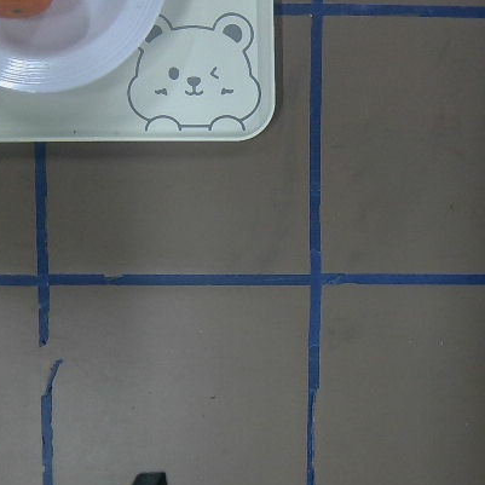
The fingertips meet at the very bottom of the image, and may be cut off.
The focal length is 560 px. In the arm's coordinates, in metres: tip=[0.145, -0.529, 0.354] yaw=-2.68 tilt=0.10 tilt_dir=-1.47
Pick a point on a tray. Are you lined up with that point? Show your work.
Tray: pixel (87, 123)
Going straight down, the gripper lands at: (295, 336)
Error right in the image ≈ -0.178 m
Error up in the image ≈ 0.195 m
Image right, in the arm's axes = (cos(yaw), sin(yaw)) = (cos(-2.68), sin(-2.68)) = (-0.895, -0.445)
Image up, in the arm's axes = (-sin(yaw), cos(yaw)) = (0.445, -0.895)
Move = error right × image right + error up × image up = -0.178 × (-0.895, -0.445) + 0.195 × (0.445, -0.895) = (0.246, -0.095) m
New position = tip + move = (0.145, -0.529) + (0.246, -0.095) = (0.391, -0.624) m
Distance to move = √(0.246² + (-0.095)²) = 0.264 m
Lined up (within 0.02 m)? 0.264 ≥ 0.02, so no
